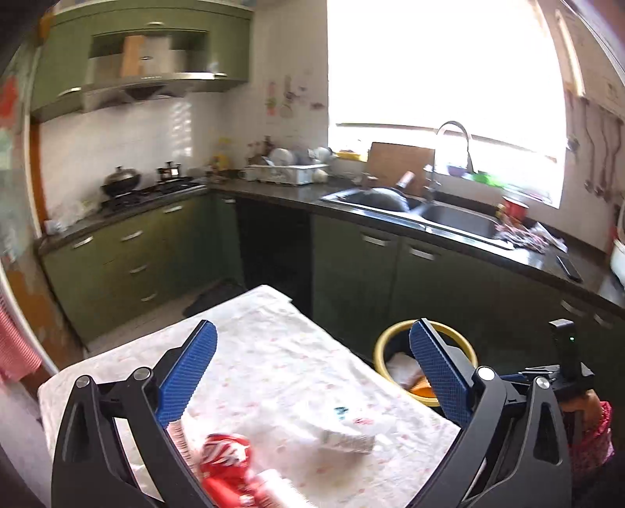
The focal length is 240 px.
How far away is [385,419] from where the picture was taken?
269 millimetres

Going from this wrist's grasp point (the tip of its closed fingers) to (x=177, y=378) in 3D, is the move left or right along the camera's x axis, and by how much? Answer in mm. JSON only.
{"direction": "left", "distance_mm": 47}

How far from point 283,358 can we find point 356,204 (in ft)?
2.61

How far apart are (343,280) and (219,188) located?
1006 millimetres

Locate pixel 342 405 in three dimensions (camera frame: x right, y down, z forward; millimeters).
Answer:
(47, 213, 298)

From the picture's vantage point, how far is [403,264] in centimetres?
79.1

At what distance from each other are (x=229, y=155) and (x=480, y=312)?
85.04 inches

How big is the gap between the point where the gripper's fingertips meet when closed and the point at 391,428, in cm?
26.0

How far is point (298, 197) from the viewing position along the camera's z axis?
42.31 inches

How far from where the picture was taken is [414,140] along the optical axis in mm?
1136

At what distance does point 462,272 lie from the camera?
2.131 feet

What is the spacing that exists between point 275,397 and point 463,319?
0.69 metres

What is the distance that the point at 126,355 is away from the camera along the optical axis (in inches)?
12.48

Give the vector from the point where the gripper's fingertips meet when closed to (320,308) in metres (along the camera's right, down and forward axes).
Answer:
(0.052, 0.217, 1.048)

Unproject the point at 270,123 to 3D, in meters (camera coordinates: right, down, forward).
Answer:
(-0.310, -1.036, 1.643)

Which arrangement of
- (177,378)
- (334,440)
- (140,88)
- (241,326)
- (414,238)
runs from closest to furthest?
1. (177,378)
2. (334,440)
3. (241,326)
4. (414,238)
5. (140,88)

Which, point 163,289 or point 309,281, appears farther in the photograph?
point 163,289

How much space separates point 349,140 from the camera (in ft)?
4.49

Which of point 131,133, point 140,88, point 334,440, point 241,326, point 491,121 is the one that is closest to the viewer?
point 334,440

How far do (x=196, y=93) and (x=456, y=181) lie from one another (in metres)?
2.09

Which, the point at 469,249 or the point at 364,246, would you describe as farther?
the point at 364,246

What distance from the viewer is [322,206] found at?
3.080ft

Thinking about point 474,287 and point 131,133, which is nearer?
point 474,287

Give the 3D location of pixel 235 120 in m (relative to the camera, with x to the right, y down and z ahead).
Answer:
(-0.655, -1.195, 1.792)

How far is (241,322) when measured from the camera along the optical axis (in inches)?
17.40

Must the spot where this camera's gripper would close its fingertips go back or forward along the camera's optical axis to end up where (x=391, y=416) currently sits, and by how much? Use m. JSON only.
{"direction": "forward", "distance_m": 0.141}

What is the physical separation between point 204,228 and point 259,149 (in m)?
0.73
